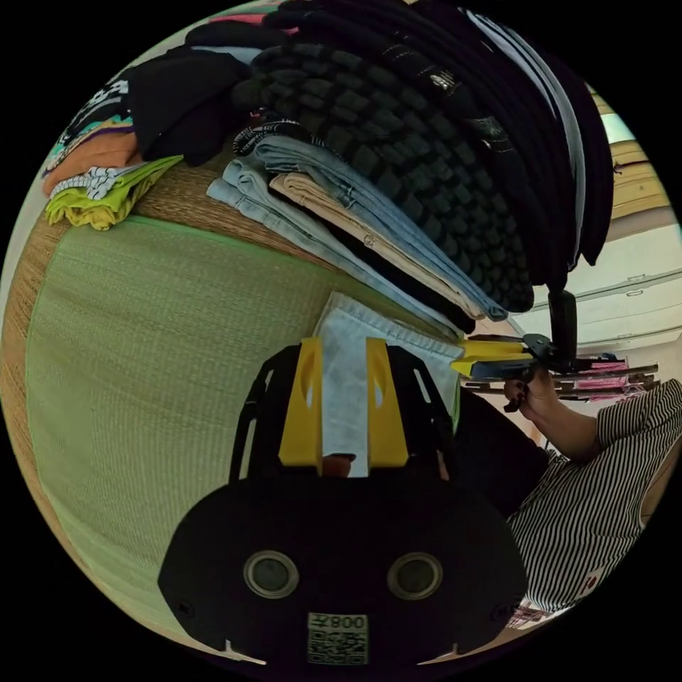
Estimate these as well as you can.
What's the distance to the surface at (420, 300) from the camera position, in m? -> 0.206 meters
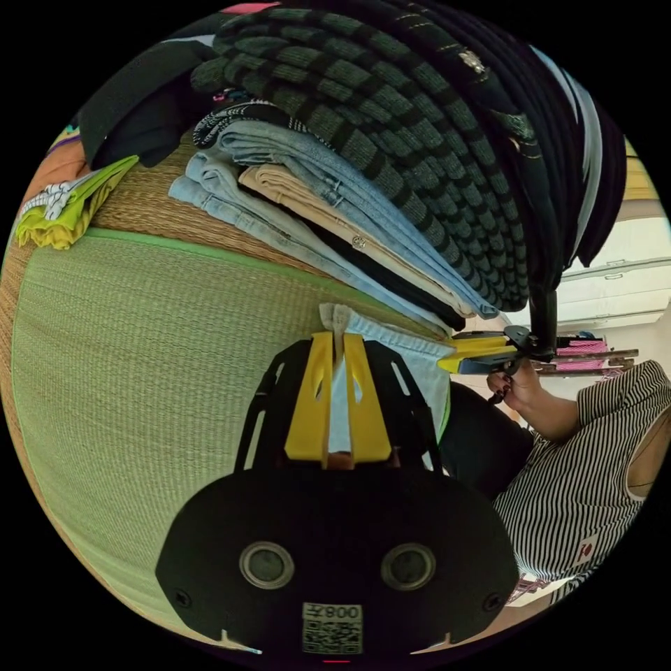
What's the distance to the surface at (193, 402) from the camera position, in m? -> 0.151 meters
